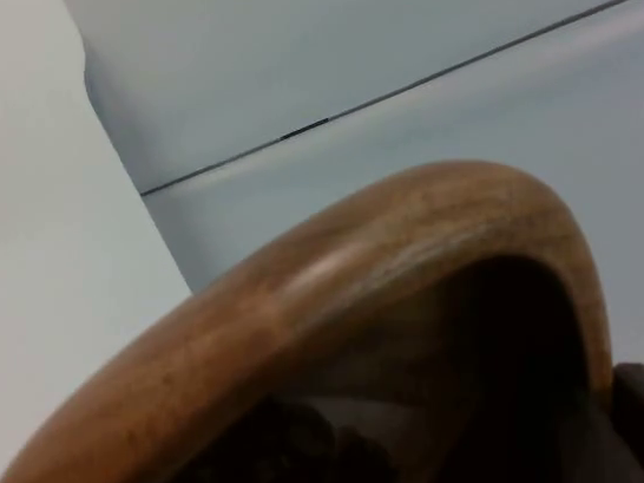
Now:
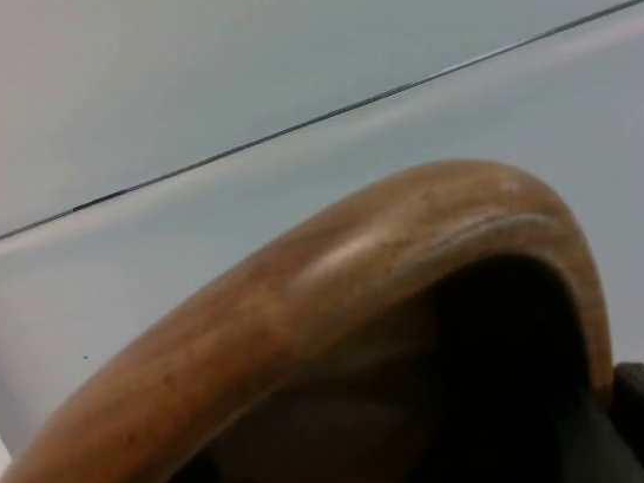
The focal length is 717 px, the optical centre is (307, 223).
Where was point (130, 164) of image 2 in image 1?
[333, 89]
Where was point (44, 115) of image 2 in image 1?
[252, 42]
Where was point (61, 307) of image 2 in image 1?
[272, 231]
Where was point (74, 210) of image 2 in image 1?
[282, 139]
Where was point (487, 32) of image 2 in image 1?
out of view
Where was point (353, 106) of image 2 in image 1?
[579, 14]
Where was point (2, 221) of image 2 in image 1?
[218, 148]
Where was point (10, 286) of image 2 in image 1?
[226, 209]
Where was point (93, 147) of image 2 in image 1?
[298, 73]
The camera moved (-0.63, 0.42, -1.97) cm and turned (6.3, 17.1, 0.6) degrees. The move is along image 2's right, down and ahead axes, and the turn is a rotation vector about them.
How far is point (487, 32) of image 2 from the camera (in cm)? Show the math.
Match in image 1: out of view, so can't triangulate
Depth by eye ≈ 45.7 cm
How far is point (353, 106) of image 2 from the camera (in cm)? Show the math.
Match in image 1: (579, 14)
Lens distortion: small
With the camera's turn undone = (579, 14) rotated by (-6.3, -17.1, -0.6) degrees = (348, 106)
Parallax in x = 348 − 353 = -5 px, too small to triangulate
Depth by eye ≈ 49.0 cm
